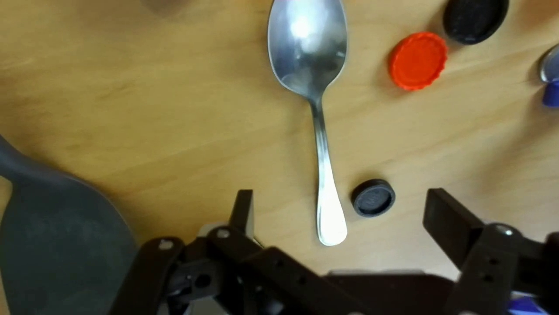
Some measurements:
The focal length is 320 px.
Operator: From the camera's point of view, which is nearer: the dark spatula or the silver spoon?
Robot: The silver spoon
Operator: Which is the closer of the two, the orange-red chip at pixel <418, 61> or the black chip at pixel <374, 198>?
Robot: The orange-red chip
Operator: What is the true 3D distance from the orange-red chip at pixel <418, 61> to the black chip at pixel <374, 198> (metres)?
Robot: Around 0.099 metres
